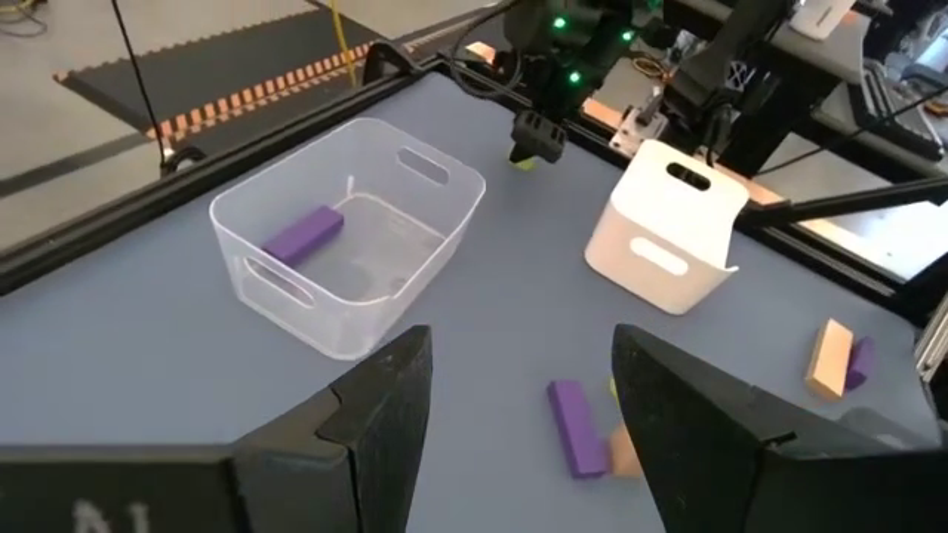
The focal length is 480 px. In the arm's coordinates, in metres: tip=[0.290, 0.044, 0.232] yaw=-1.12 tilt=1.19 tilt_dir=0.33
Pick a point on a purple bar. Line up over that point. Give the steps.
Purple bar: at (584, 446)
Going straight down, the gripper lands: below the image
Error right in the image ≈ 0.136 m
Error up in the image ≈ 0.103 m
Image right, in the arm's axes = (cos(yaw), sin(yaw)) = (cos(-1.12), sin(-1.12)) = (0.436, -0.900)
Image up, in the arm's axes = (-sin(yaw), cos(yaw)) = (0.900, 0.436)
Move = error right * image right + error up * image up = 0.136 * (0.436, -0.900) + 0.103 * (0.900, 0.436) = (0.152, -0.077) m
Goal = tip + move = (0.290, 0.044) + (0.152, -0.077) = (0.442, -0.033) m
Distance to move = sqrt(0.152^2 + (-0.077)^2) = 0.170 m
Lined up to begin with (within 0.02 m)? 0.170 >= 0.02, so no
